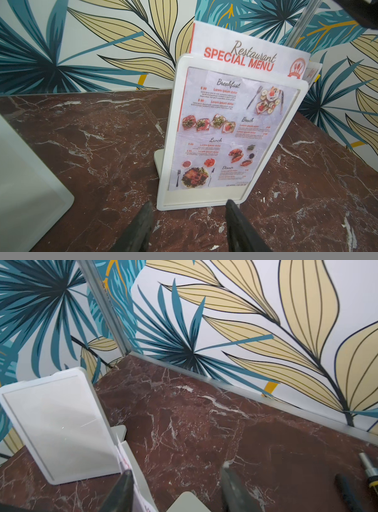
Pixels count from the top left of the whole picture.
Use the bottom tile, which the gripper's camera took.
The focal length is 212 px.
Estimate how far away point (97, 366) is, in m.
0.750
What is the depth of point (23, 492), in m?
0.456
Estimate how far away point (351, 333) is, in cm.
32.3
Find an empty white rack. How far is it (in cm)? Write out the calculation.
Pixel: (62, 424)
Endpoints: (38, 378), (99, 476)
Apparent size = sqrt((99 - 38)**2 + (476 - 378)**2) = 115 px
Actual size ~ 22.0 cm
Distance = focal length * actual size / apparent size = 212 * 22.0 / 115 = 40.6 cm
